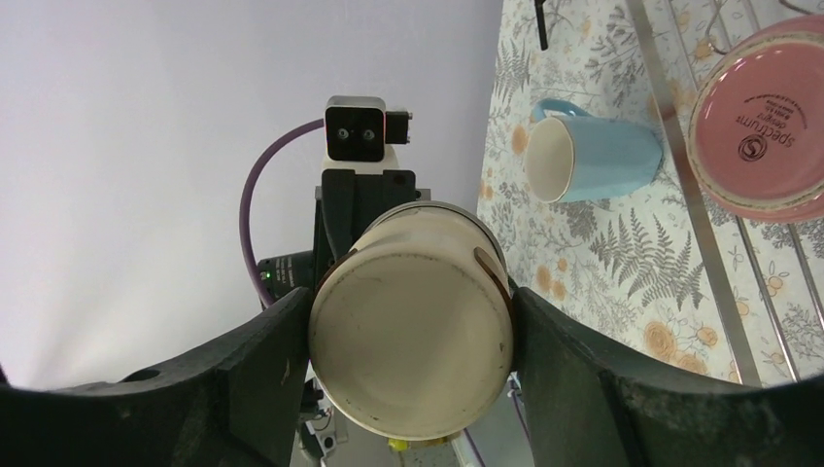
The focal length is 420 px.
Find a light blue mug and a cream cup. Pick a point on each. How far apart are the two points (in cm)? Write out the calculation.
Light blue mug: pixel (602, 157), depth ≈ 37.4 cm
Cream cup: pixel (408, 360), depth ≈ 12.7 cm
Gap in the image plane ≈ 20.2 cm
Depth gap = 37.4 - 12.7 = 24.7 cm
Straight-line distance = √(gap in the image plane² + depth gap²) = √(20.2² + 24.7²) = 31.9 cm
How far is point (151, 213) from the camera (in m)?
0.731
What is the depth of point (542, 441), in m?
0.096
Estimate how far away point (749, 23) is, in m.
0.319
